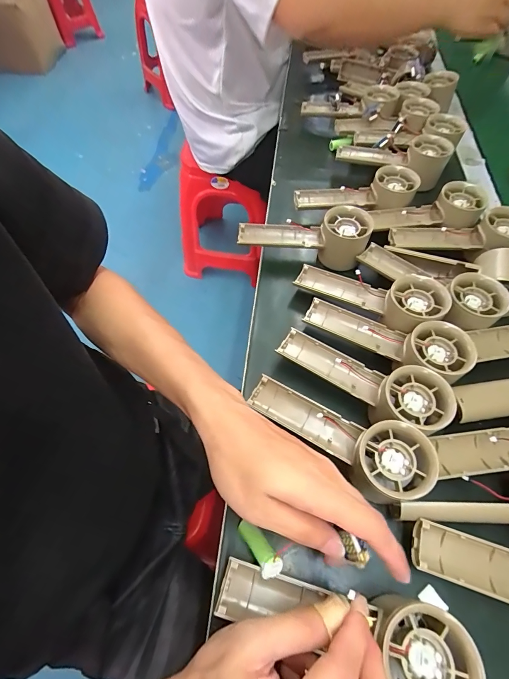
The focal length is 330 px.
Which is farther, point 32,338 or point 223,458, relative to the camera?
point 32,338

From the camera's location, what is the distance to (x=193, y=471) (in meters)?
0.45

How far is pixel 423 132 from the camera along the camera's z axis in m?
0.51

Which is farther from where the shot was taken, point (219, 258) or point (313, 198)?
point (219, 258)

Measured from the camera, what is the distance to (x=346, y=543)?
0.20m

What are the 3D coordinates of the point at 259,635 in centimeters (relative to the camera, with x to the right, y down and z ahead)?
(0.3, 16.7, 18.1)

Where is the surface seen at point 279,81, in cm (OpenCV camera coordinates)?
(6.0, -61.3, 79.7)

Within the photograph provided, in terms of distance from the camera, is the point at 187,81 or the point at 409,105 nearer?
the point at 409,105

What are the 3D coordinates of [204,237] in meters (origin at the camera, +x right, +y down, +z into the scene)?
(-0.244, -0.493, 1.611)

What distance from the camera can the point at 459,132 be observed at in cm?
49.4

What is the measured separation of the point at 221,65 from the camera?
76.8 centimetres

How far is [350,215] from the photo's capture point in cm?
39.4

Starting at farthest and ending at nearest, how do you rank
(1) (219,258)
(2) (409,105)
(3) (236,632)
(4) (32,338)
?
(1) (219,258), (2) (409,105), (4) (32,338), (3) (236,632)

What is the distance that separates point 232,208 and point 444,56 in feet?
2.98

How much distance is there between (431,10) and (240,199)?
63.9cm

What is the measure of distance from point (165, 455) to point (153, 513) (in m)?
0.08

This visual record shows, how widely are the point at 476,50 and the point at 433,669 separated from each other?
3.296 ft

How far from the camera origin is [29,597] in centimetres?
26.9

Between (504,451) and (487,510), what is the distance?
61mm

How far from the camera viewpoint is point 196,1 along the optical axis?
670mm

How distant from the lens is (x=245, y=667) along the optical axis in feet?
0.56

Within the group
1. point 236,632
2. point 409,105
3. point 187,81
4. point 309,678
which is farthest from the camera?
point 187,81

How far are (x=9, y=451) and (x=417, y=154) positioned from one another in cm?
59.0
